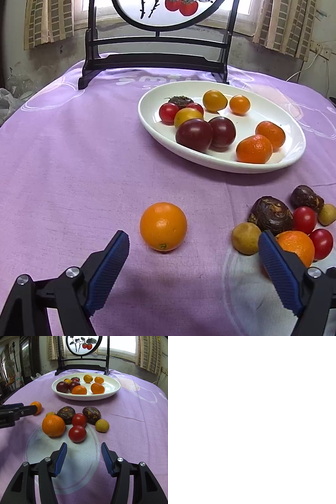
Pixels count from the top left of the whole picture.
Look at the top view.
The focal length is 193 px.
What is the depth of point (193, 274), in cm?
14.2
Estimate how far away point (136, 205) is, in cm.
17.6
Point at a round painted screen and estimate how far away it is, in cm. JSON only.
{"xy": [161, 55], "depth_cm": 39.6}
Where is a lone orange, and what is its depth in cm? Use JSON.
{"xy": [163, 227], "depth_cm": 13.4}
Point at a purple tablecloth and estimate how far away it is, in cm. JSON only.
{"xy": [55, 171], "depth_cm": 18.3}
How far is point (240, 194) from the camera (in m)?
0.20
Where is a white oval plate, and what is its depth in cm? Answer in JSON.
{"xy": [293, 155], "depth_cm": 21.7}
